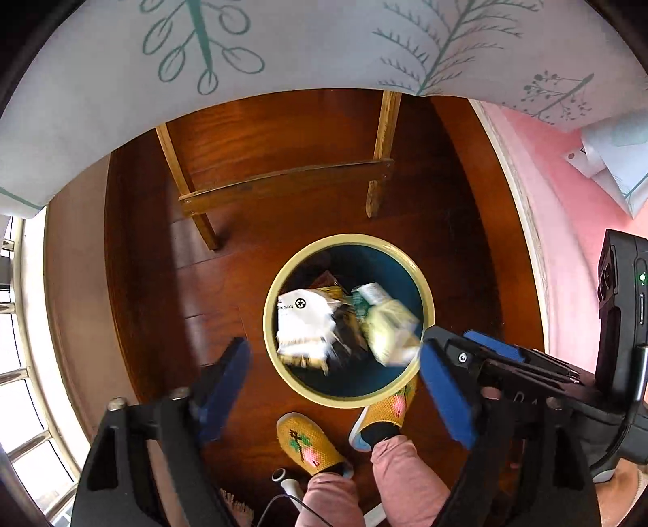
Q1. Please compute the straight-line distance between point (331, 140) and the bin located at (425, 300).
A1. Estimated: 51.2 centimeters.

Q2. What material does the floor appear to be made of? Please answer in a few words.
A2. Dark reddish-brown wood

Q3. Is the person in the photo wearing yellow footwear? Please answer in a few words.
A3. Yes, yellow slippers.

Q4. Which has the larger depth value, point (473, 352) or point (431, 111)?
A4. Probably point (431, 111).

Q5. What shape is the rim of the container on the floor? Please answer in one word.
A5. Circular

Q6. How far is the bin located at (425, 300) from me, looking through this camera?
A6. About 35.8 centimeters from the camera.

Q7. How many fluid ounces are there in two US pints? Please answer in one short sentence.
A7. There are 32 US fluid ounces in two US pints.

